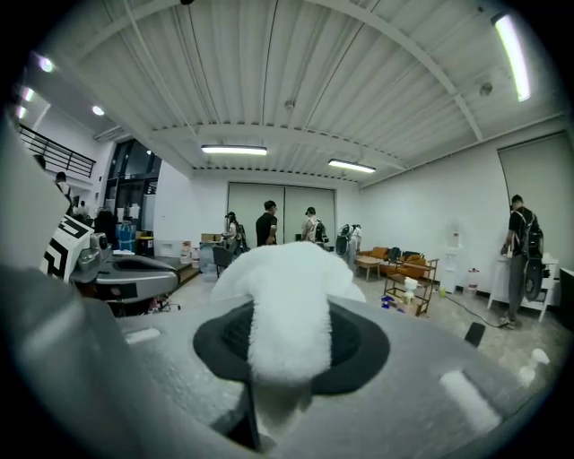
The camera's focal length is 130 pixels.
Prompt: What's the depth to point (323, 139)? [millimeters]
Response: 2176 mm

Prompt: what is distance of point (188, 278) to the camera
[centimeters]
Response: 244.4 cm

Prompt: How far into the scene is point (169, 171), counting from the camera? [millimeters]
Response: 3282 mm

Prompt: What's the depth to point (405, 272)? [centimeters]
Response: 229.2 cm

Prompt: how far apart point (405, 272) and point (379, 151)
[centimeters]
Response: 265.1 cm

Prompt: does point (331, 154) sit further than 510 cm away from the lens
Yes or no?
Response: no

